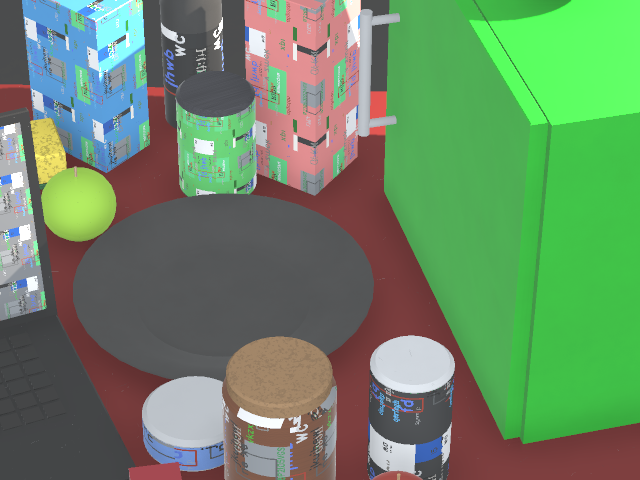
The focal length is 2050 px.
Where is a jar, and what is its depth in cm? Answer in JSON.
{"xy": [279, 412], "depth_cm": 153.6}
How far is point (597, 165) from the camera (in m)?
1.532
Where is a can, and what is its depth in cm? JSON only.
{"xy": [216, 134], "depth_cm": 189.3}
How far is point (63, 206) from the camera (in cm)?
186.3
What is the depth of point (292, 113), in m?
1.919
